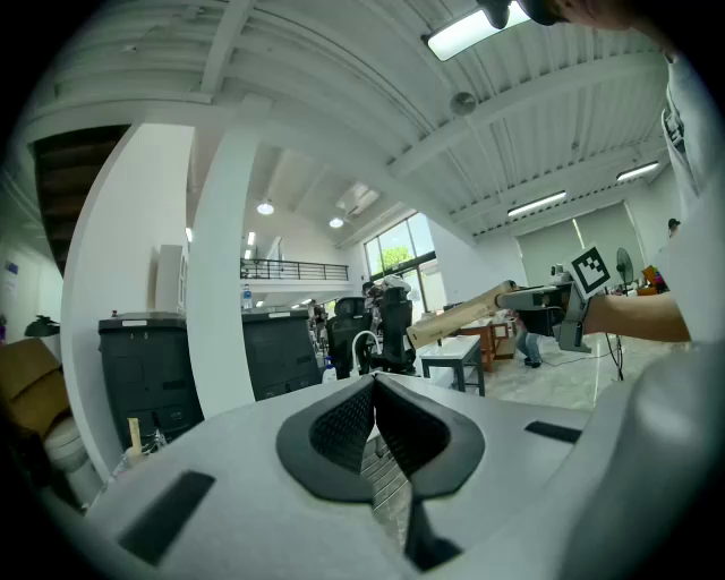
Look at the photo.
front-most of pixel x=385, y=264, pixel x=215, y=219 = pixel x=215, y=219
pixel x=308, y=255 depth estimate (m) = 6.61
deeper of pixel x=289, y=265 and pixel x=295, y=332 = pixel x=289, y=265
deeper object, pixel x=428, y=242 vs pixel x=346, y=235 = pixel x=346, y=235
